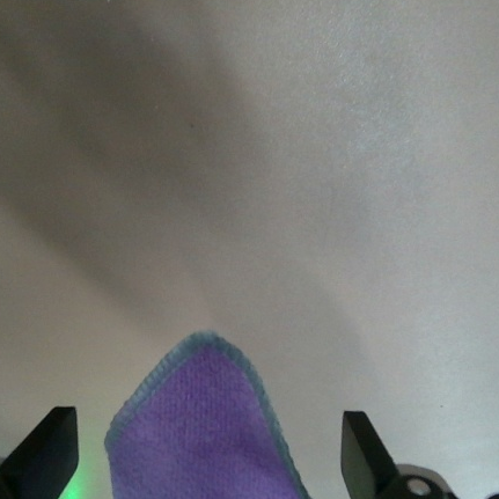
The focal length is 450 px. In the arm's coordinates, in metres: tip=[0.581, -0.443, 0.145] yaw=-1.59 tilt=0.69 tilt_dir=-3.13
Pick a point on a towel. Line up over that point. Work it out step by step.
Towel: at (203, 466)
Spot straight below the gripper: (211, 344)
Offset right in the image ≈ -0.001 m
Offset up in the image ≈ 0.007 m, after correcting for the viewing angle (in raw pixels, the point is below the landing spot)
Image right, in the arm's axes = (cos(yaw), sin(yaw)) = (cos(-1.59), sin(-1.59)) = (-0.019, -1.000)
Image up, in the arm's axes = (-sin(yaw), cos(yaw)) = (1.000, -0.019)
Move = offset right · image right + offset up · image up = -0.001 · (-0.019, -1.000) + 0.007 · (1.000, -0.019) = (0.007, 0.001) m
New position = tip + move = (0.581, -0.443) + (0.007, 0.001) = (0.588, -0.442) m
Length of the move = √(0.007² + 0.001²) = 0.007 m
Lined up already (within 0.02 m)? 0.007 < 0.02, so yes
